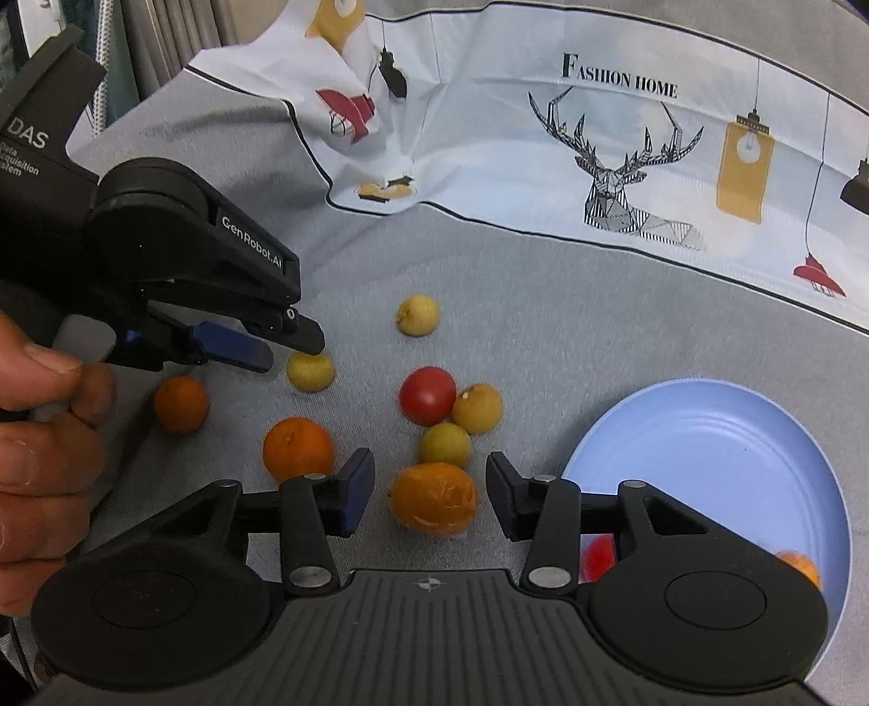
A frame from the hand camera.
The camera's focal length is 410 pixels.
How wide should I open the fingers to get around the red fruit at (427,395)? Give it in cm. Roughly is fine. 3cm
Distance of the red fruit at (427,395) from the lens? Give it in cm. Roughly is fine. 22cm
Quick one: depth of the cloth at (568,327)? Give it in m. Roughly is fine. 0.27m
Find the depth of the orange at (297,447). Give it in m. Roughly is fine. 0.20m
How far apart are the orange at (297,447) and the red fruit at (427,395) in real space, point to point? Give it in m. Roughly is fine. 0.07m
